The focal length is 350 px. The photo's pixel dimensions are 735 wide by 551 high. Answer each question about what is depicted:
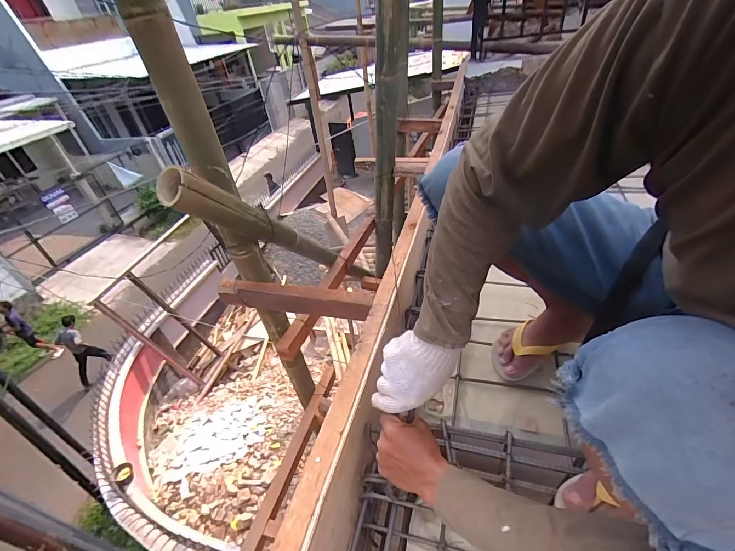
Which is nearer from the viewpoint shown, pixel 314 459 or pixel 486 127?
pixel 486 127

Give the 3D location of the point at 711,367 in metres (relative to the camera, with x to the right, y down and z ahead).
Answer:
(0.188, 0.050, 0.184)

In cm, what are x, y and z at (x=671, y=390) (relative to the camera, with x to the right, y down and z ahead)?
(16.6, 6.3, 18.4)

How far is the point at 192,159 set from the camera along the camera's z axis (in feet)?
2.173

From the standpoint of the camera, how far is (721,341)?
199mm

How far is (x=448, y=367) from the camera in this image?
45.3 centimetres

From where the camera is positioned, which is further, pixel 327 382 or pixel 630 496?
pixel 327 382

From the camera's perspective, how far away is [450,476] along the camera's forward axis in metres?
0.416

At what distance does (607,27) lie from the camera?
8.91 inches

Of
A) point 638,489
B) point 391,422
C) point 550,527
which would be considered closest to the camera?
point 638,489

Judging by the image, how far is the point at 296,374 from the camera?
121.1 centimetres

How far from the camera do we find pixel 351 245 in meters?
1.358

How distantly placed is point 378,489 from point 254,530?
0.621 m

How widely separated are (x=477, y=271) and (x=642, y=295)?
0.752ft

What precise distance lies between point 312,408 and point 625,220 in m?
1.075

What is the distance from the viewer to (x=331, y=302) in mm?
775

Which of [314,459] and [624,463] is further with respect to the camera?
[314,459]

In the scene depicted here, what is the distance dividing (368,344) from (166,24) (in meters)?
0.601

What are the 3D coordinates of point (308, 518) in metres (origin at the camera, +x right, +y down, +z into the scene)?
(-0.075, 0.310, 0.435)

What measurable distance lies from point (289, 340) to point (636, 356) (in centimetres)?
88.5

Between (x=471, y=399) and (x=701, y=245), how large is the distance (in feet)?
1.790

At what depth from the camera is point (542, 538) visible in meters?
0.310

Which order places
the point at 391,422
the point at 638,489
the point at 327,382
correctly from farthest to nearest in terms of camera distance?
the point at 327,382
the point at 391,422
the point at 638,489
